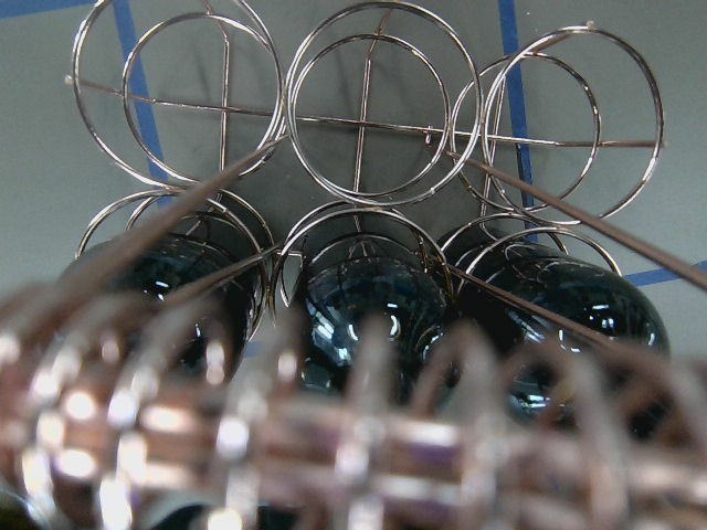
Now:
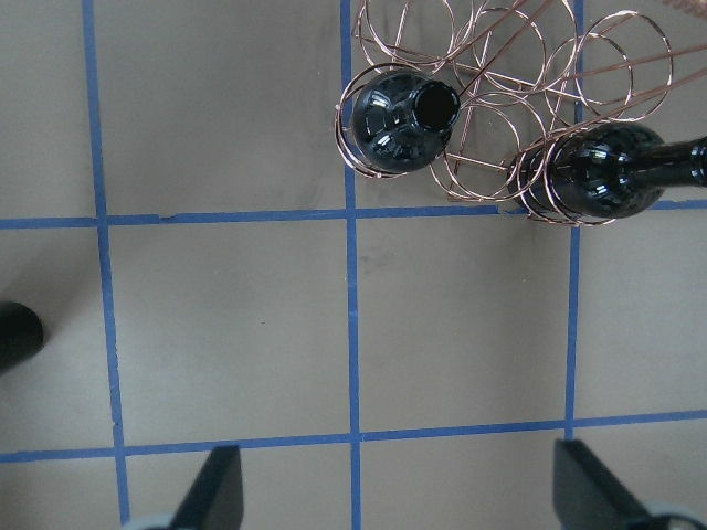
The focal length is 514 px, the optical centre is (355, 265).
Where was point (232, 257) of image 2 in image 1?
hidden
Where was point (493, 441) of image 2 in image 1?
out of view
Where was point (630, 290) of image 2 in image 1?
hidden
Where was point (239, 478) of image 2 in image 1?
on the gripper
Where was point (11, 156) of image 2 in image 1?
out of view
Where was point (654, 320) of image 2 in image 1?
hidden
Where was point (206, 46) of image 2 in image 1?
out of view
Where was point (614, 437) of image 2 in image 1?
out of view
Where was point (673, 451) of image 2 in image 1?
out of view
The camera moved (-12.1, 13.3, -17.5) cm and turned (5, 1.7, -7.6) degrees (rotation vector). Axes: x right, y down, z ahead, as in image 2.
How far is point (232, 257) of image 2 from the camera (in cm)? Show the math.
Same point in image 1: hidden, so can't triangulate
Estimated depth ≈ 52.2 cm
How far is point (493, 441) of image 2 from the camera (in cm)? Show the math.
Same point in image 1: out of view, so can't triangulate
Estimated depth ≈ 56.8 cm
